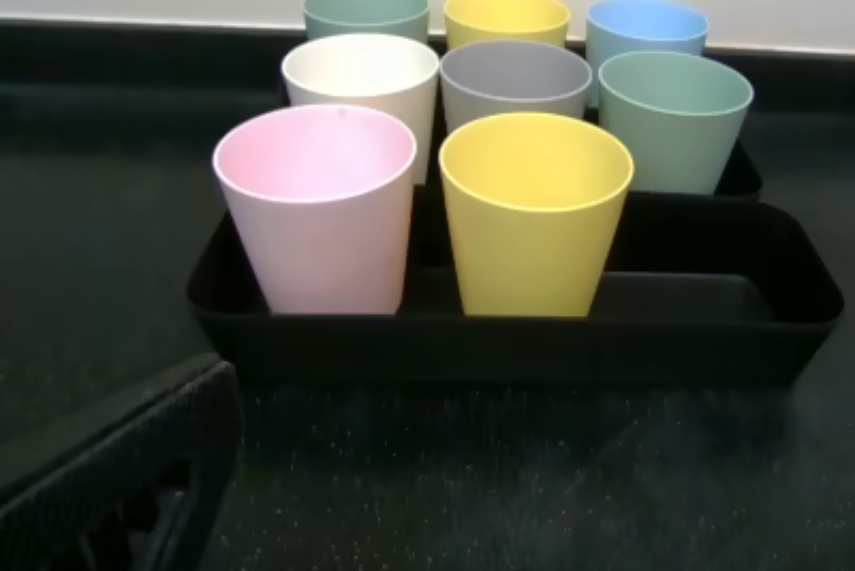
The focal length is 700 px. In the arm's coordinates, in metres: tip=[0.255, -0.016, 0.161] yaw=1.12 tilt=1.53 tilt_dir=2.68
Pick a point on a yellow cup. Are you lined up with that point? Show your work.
Yellow cup: pixel (535, 165)
Where the gripper would land if lowered vertically: below the picture
Offset right in the picture ≈ -0.006 m
Offset up in the picture ≈ 0.201 m
Picture right, in the arm's axes = (cos(yaw), sin(yaw)) = (cos(1.12), sin(1.12)) = (0.436, 0.900)
Picture up, in the arm's axes = (-sin(yaw), cos(yaw)) = (-0.900, 0.436)
Move = offset right × picture right + offset up × picture up = -0.006 × (0.436, 0.900) + 0.201 × (-0.900, 0.436) = (-0.184, 0.082) m
Goal = tip + move = (0.255, -0.016) + (-0.184, 0.082) = (0.071, 0.066) m
Distance to move = √((-0.184)² + 0.082²) = 0.201 m
Lined up (within 0.02 m)? 0.201 ≥ 0.02, so no
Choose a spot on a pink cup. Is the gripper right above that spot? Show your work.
Pink cup: pixel (313, 161)
Where the gripper would land if lowered vertically: below the picture
Offset right in the picture ≈ -0.099 m
Offset up in the picture ≈ 0.188 m
Picture right, in the arm's axes = (cos(yaw), sin(yaw)) = (cos(1.12), sin(1.12)) = (0.436, 0.900)
Picture up, in the arm's axes = (-sin(yaw), cos(yaw)) = (-0.900, 0.436)
Move = offset right × picture right + offset up × picture up = -0.099 × (0.436, 0.900) + 0.188 × (-0.900, 0.436) = (-0.212, -0.007) m
Goal = tip + move = (0.255, -0.016) + (-0.212, -0.007) = (0.043, -0.023) m
Distance to move = √((-0.212)² + (-0.007)²) = 0.212 m
Lined up (within 0.02 m)? 0.212 ≥ 0.02, so no
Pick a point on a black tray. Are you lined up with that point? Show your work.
Black tray: pixel (687, 268)
Where the gripper would land if lowered vertically: below the picture
Offset right in the picture ≈ 0.073 m
Offset up in the picture ≈ 0.225 m
Picture right, in the arm's axes = (cos(yaw), sin(yaw)) = (cos(1.12), sin(1.12)) = (0.436, 0.900)
Picture up, in the arm's axes = (-sin(yaw), cos(yaw)) = (-0.900, 0.436)
Move = offset right × picture right + offset up × picture up = 0.073 × (0.436, 0.900) + 0.225 × (-0.900, 0.436) = (-0.171, 0.164) m
Goal = tip + move = (0.255, -0.016) + (-0.171, 0.164) = (0.084, 0.148) m
Distance to move = √((-0.171)² + 0.164²) = 0.237 m
Lined up (within 0.02 m)? 0.237 ≥ 0.02, so no
